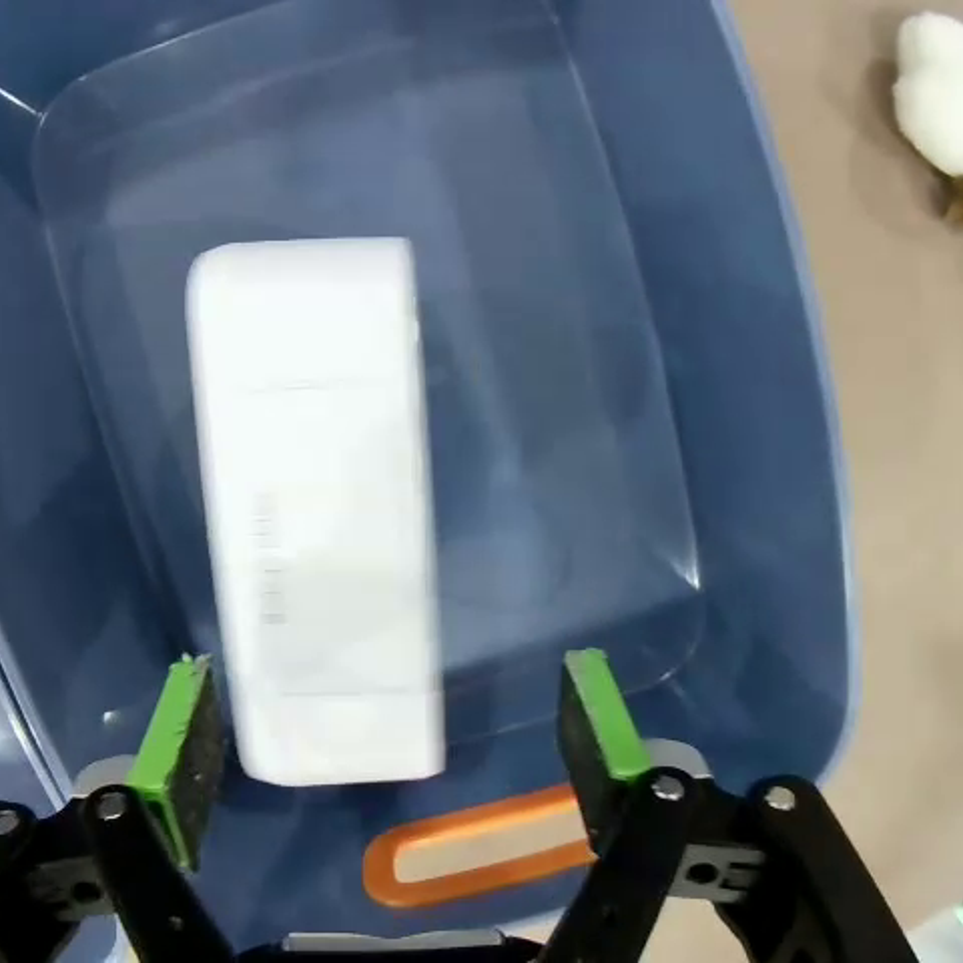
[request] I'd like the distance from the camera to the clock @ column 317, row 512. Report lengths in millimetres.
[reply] 164 millimetres.
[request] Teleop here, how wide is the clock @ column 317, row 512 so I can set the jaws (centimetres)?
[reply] 5 centimetres.
